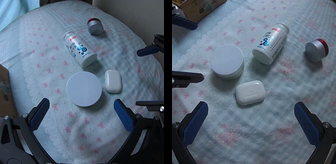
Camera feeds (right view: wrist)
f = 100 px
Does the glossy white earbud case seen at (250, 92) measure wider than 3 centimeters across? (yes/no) Yes.
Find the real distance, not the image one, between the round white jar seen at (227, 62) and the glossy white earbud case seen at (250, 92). 7.2 centimeters.
